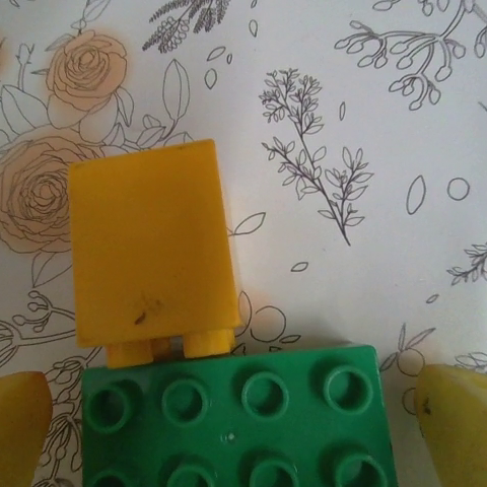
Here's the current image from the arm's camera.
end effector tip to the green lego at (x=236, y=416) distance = 0.014 m
